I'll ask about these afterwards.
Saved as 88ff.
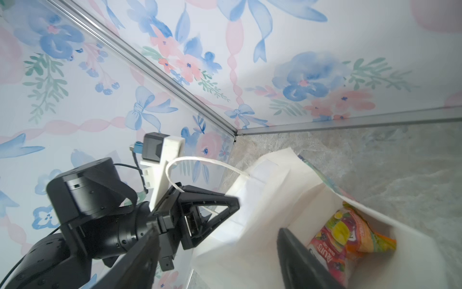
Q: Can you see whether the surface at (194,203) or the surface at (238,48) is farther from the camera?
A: surface at (238,48)
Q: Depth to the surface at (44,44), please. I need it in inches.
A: 16.5
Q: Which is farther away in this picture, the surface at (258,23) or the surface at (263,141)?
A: surface at (263,141)
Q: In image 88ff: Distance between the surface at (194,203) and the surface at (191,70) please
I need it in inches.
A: 16.6
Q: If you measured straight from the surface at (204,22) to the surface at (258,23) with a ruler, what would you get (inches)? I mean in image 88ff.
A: 4.6
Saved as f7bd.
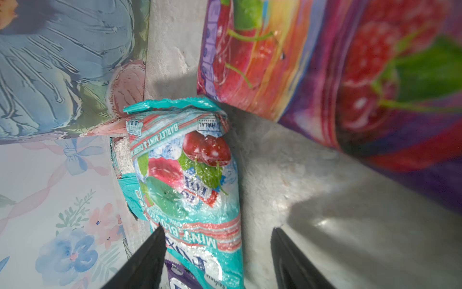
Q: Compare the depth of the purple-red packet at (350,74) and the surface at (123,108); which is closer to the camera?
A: purple-red packet at (350,74)
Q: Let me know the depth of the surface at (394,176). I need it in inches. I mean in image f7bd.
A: 2.0
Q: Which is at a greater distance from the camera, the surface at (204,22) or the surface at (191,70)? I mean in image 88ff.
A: surface at (191,70)
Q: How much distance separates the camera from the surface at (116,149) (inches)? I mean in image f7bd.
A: 8.8
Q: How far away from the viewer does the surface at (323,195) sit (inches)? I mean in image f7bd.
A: 3.3
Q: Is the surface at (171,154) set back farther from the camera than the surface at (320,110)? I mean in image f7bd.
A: Yes.
